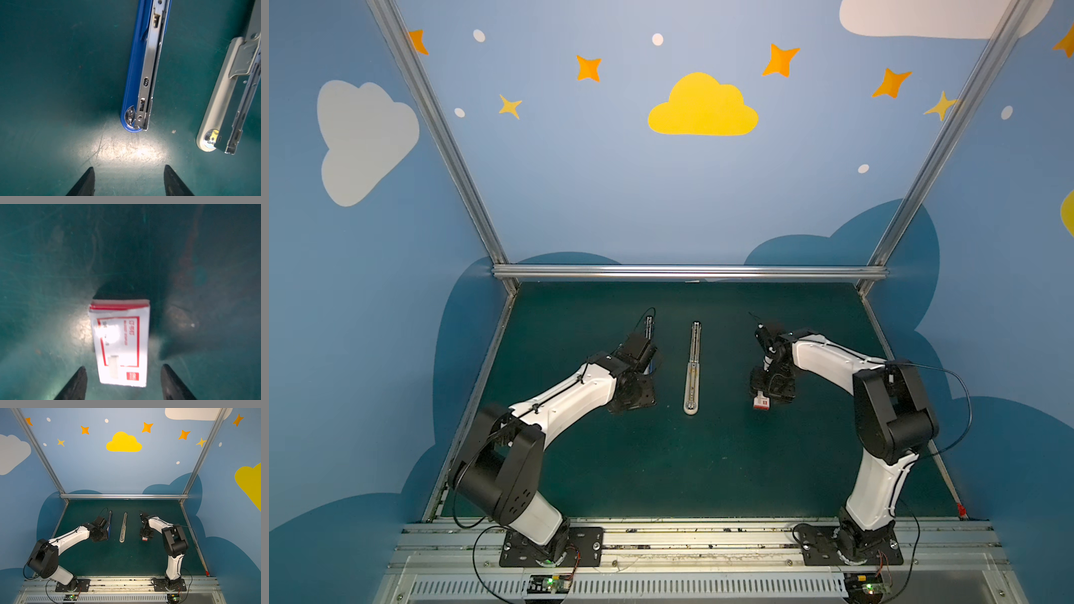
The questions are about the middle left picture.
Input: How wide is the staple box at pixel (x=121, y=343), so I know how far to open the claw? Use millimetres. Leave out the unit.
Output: 37
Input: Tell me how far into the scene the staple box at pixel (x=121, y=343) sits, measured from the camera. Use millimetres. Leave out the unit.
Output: 81
